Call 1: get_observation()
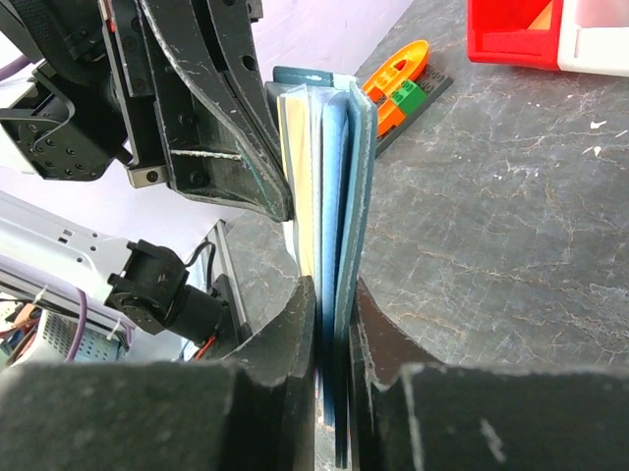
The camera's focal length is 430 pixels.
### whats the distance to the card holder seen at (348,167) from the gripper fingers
0.068 meters

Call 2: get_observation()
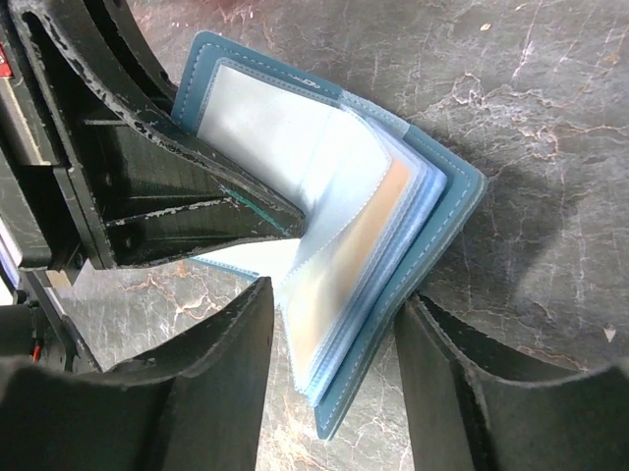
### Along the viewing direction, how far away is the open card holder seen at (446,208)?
0.121 meters

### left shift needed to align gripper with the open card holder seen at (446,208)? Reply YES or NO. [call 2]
NO

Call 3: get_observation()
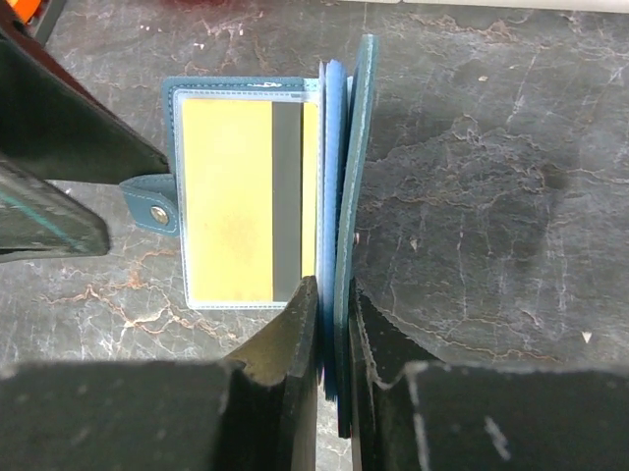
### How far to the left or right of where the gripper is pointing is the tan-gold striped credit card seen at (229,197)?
0.042 meters left

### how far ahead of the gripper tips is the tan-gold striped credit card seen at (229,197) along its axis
0.040 meters

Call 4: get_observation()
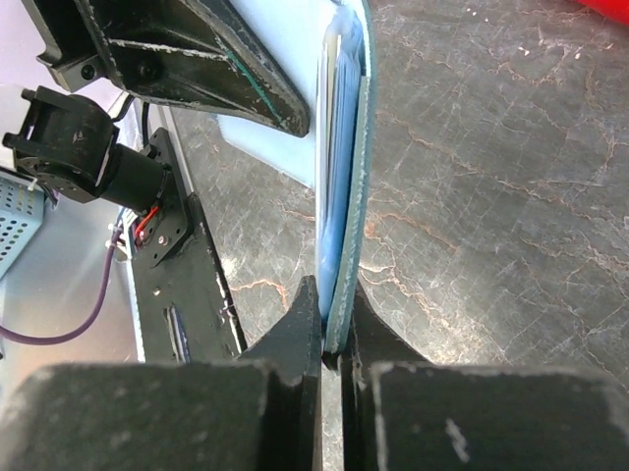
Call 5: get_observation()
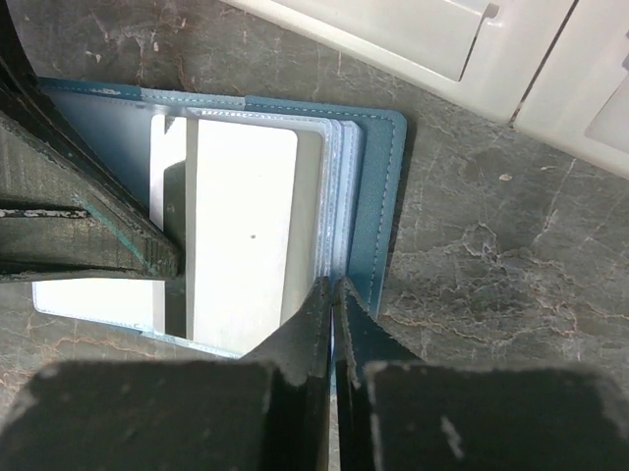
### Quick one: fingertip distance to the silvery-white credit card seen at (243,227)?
0.040 meters

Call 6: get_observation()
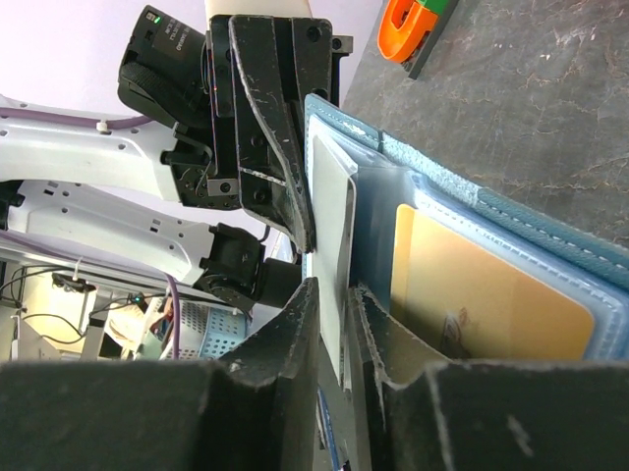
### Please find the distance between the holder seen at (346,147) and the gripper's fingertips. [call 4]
0.069 meters

